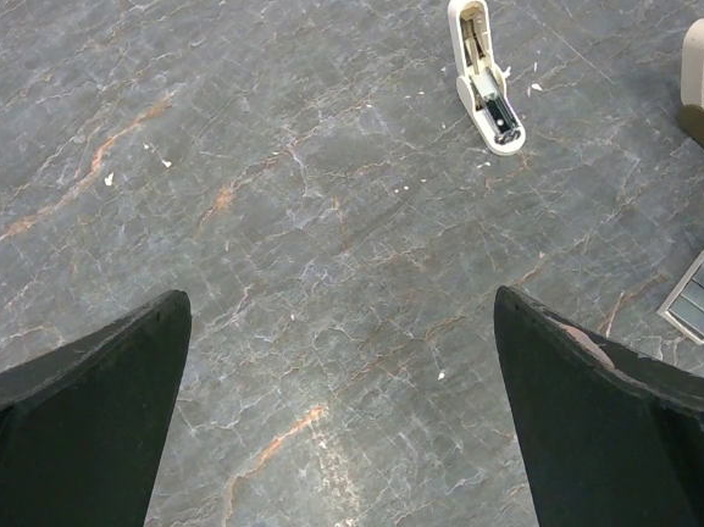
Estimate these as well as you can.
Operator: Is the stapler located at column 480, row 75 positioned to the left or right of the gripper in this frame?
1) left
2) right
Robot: 2)
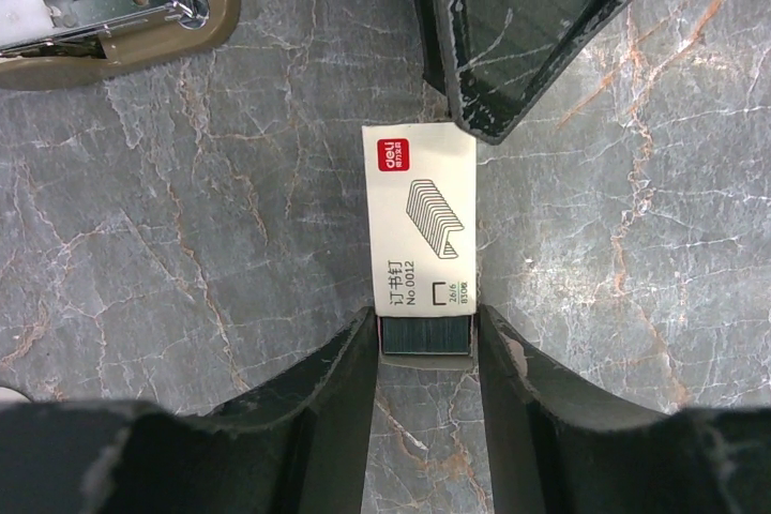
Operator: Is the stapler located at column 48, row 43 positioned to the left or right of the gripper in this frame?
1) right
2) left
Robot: 2)
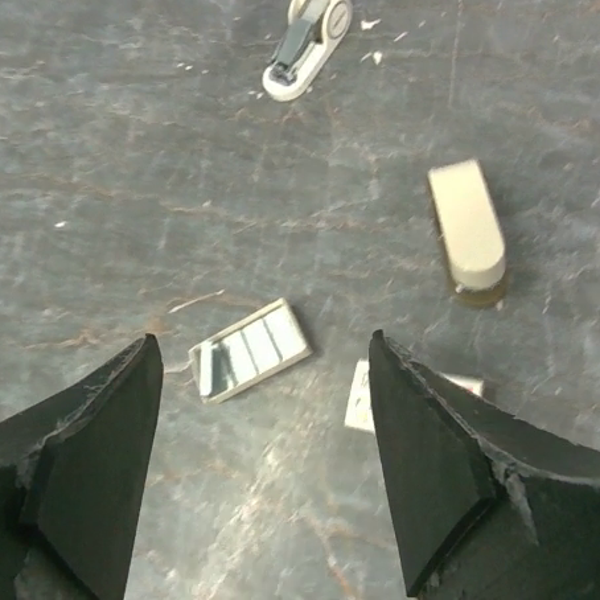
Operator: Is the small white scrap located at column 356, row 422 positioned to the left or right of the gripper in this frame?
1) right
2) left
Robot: 1)
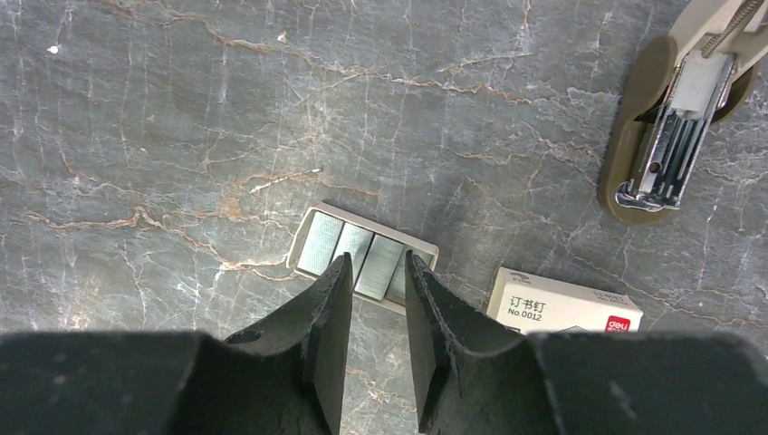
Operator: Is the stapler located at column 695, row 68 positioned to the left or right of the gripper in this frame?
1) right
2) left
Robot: 1)
